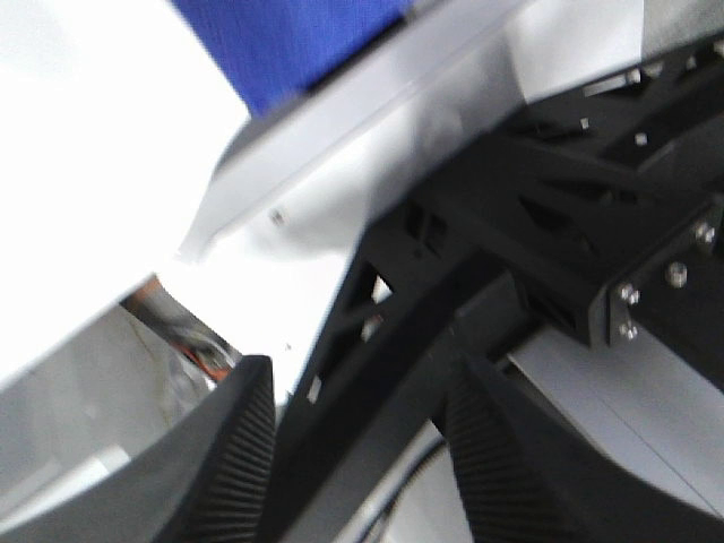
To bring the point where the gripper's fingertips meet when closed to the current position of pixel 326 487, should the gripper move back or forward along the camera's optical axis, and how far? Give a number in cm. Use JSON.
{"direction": "forward", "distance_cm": 17.2}

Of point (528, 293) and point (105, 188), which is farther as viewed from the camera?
point (528, 293)

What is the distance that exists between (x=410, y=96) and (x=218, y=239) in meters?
0.18

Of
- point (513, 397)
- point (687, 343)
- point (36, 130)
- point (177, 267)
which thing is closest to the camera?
point (513, 397)

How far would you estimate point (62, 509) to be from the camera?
66 millimetres

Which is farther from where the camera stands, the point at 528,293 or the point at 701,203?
the point at 528,293

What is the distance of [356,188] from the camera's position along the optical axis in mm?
449

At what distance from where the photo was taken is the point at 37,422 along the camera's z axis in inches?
26.51

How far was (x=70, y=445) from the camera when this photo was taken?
675mm

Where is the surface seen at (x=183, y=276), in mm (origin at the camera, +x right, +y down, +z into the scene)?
(-134, 23, 427)

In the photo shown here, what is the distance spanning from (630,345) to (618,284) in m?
0.12

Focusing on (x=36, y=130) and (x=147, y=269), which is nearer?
(x=36, y=130)

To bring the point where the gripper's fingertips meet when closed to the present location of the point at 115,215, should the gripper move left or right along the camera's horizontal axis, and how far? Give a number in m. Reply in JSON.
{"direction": "left", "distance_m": 0.067}

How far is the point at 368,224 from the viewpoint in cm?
47.9

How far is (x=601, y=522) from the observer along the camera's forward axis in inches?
2.44

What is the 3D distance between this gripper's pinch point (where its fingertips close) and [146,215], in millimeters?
83

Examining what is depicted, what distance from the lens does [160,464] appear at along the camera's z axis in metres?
0.08

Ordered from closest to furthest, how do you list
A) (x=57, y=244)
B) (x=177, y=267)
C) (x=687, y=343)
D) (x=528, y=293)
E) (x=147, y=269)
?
1. (x=57, y=244)
2. (x=147, y=269)
3. (x=687, y=343)
4. (x=528, y=293)
5. (x=177, y=267)

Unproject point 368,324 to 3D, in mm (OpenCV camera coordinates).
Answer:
(6, 53, 381)

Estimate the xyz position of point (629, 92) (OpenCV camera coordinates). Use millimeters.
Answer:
(195, -112, 407)

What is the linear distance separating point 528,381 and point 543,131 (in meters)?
0.19

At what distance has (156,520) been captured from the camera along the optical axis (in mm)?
62

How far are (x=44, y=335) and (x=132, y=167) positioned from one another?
60 mm

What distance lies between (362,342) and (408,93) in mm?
191

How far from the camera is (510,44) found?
43.7 cm

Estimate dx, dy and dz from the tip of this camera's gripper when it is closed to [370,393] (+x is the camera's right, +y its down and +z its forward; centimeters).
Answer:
(0.6, 5.2, 20.1)

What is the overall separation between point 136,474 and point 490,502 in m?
0.06
